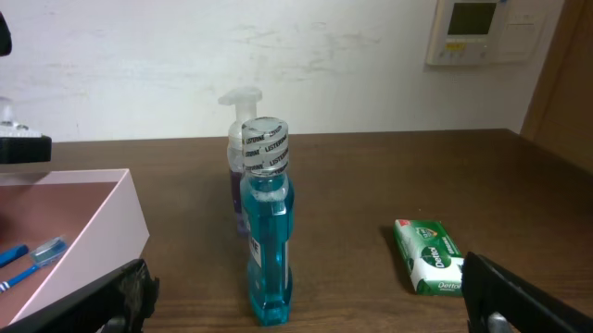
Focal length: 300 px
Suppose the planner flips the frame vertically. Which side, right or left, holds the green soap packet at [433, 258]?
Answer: right
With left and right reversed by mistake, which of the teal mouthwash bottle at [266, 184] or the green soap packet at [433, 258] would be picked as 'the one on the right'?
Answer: the teal mouthwash bottle
